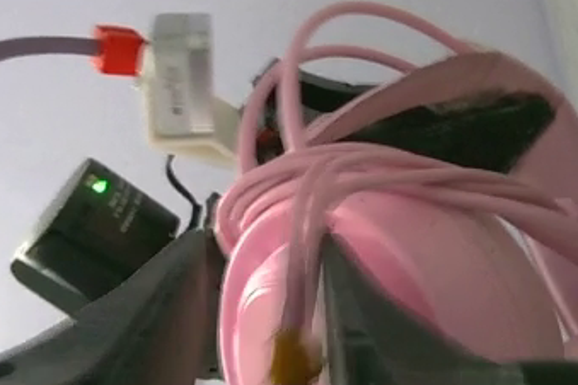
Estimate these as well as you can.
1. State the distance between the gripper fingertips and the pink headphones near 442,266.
About 42 millimetres
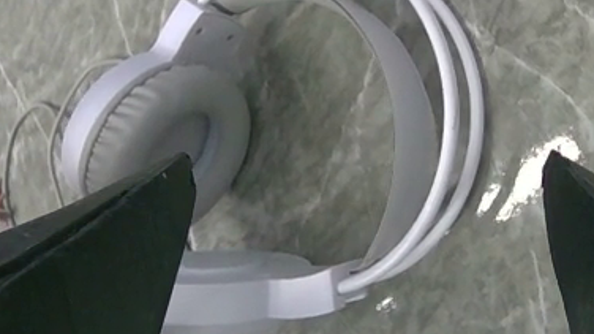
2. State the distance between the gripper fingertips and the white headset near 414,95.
About 155 millimetres
